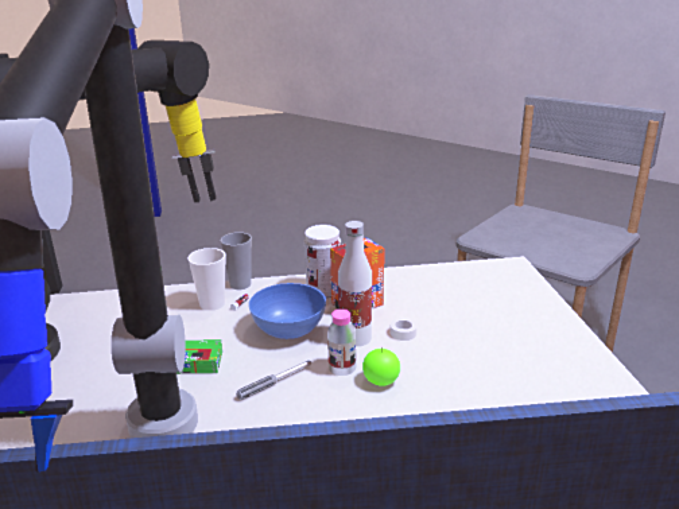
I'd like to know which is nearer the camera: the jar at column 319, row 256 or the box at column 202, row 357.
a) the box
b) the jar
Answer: a) the box
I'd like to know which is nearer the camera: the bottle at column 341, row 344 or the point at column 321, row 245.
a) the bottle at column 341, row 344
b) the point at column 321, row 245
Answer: a) the bottle at column 341, row 344
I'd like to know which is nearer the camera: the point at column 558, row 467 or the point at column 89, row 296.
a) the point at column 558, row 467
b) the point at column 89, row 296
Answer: a) the point at column 558, row 467
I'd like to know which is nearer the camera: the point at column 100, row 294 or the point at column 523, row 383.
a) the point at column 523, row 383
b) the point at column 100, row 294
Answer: a) the point at column 523, row 383
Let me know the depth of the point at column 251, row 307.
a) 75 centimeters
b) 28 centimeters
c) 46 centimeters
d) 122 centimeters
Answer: d) 122 centimeters
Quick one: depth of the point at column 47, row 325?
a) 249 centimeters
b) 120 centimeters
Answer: b) 120 centimeters
